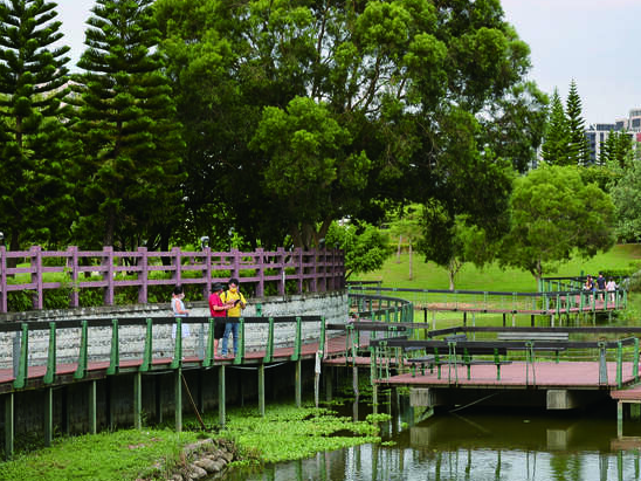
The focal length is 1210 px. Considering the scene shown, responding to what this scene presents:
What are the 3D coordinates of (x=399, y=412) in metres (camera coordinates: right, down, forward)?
(1.82, 3.98, 27.84)

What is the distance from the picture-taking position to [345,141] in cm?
3846

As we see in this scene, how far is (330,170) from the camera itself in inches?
1466

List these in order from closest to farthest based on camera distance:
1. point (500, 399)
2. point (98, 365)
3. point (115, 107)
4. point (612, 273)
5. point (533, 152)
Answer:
point (98, 365), point (500, 399), point (115, 107), point (533, 152), point (612, 273)

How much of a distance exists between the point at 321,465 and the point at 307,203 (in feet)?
59.5

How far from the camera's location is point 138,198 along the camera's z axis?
1556 inches

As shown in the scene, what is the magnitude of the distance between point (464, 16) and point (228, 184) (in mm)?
10153

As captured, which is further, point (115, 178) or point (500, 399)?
point (115, 178)

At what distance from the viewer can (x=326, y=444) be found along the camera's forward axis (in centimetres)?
2310

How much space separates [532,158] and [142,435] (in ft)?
90.1

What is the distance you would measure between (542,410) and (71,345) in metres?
11.2

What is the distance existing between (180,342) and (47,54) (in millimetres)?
16872

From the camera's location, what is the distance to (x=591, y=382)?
25852 millimetres

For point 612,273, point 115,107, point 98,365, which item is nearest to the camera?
point 98,365

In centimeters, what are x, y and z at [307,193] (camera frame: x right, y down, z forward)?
(-41, -146, 3811)

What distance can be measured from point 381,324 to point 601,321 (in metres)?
28.8

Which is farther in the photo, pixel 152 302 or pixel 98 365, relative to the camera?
pixel 152 302

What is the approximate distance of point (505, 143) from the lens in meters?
43.8

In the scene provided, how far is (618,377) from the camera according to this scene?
25.1 meters

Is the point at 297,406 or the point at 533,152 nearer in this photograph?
the point at 297,406

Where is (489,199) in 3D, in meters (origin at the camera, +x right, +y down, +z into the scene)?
(5.99, -1.46, 42.74)

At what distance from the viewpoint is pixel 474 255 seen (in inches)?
2791

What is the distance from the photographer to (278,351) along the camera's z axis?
2820 centimetres
